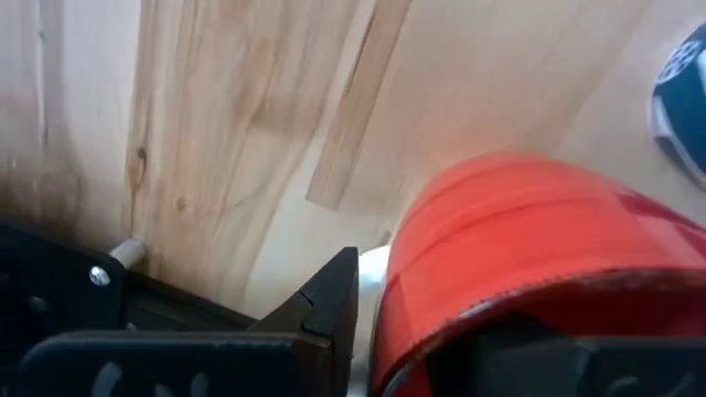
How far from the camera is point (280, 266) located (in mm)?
185

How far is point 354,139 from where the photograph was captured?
0.152 meters

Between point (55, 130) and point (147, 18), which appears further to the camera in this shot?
point (55, 130)

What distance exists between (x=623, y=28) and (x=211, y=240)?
0.641ft

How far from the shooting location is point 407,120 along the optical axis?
0.478 feet

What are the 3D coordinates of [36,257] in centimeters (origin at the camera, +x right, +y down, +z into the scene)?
(-15.1, 2.7, 16.8)

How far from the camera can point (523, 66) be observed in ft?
0.433

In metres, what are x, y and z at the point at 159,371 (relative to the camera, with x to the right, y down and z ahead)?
(-0.020, 0.017, 0.036)

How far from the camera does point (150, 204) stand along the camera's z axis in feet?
0.587

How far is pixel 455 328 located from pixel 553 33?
4.57 inches

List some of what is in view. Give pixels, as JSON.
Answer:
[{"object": "red mug", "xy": [530, 254]}]

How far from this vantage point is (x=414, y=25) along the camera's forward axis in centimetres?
13.1

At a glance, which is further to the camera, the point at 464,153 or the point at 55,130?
the point at 55,130

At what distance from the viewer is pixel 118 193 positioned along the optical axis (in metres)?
0.179

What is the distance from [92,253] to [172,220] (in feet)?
0.123

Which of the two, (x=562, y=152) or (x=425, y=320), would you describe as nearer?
(x=425, y=320)

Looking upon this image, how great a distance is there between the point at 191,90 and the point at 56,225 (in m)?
0.117

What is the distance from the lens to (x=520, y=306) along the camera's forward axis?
6.2 centimetres
